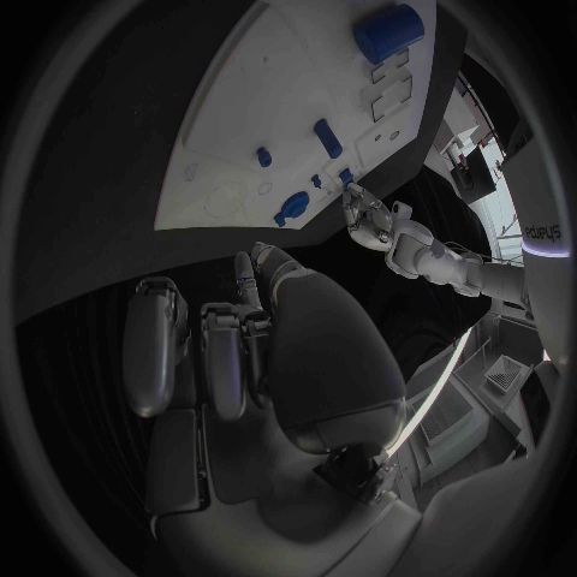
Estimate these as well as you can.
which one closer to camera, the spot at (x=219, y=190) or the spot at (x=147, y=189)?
spot at (x=147, y=189)
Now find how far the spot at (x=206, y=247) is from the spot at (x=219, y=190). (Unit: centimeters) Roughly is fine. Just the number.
14
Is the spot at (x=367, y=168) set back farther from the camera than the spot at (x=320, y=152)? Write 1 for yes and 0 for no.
1
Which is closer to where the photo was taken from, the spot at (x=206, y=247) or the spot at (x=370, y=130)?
spot at (x=370, y=130)
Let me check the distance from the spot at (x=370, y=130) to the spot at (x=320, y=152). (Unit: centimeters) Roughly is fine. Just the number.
10
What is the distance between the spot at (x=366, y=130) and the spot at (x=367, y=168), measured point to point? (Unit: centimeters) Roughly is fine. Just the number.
13
